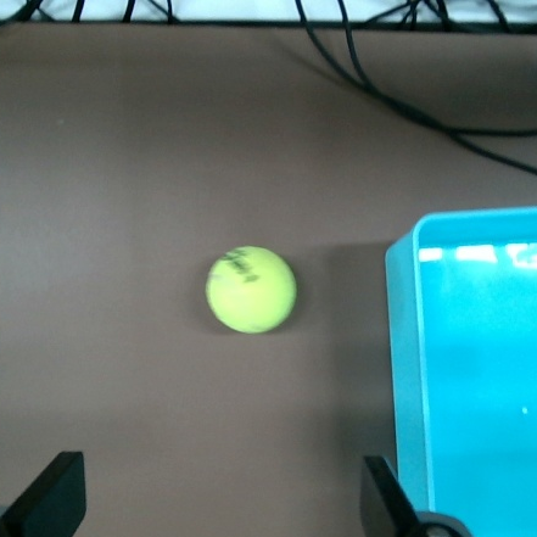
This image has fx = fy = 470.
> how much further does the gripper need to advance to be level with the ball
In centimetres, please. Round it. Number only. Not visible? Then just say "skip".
19
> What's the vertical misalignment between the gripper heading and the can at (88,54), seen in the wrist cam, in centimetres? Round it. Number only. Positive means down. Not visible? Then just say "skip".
skip
